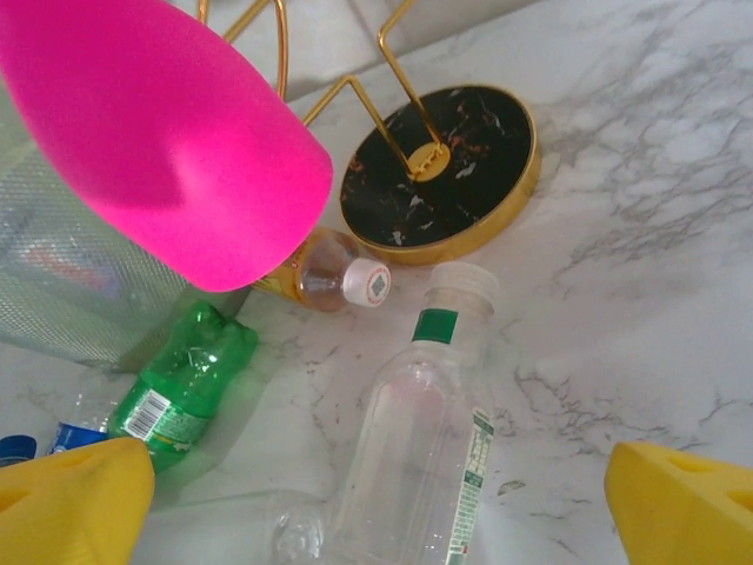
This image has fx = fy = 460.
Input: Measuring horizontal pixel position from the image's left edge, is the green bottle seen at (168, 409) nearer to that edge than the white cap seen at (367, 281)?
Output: Yes
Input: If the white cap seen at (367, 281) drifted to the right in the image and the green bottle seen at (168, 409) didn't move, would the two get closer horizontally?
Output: No
